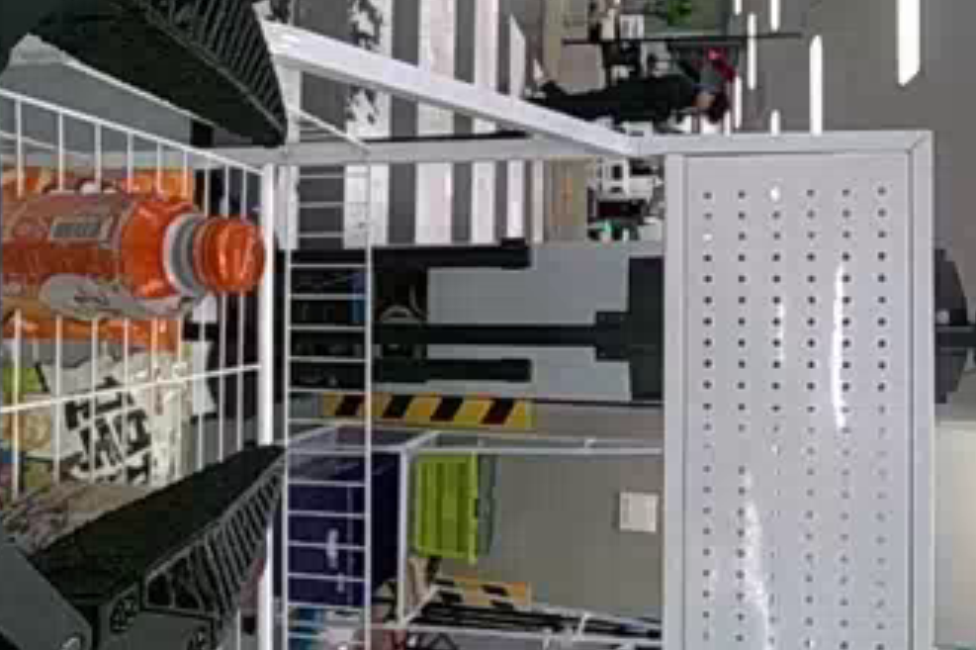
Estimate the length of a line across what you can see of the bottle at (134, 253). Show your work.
Physical span ≈ 6.1 cm
Opposite edges: (134, 197), (134, 319)
Span in the image = 319 − 197 = 122 px
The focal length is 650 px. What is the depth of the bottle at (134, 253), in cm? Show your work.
Distance = focal length × physical span / span in the image = 650 × 6.1 / 122 = 32.5 cm
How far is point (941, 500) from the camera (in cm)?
192.7
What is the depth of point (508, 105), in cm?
41.3
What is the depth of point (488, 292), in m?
2.272
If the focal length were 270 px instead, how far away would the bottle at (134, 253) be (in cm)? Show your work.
Distance = focal length × physical span / span in the image = 270 × 6.1 / 122 = 13.5 cm
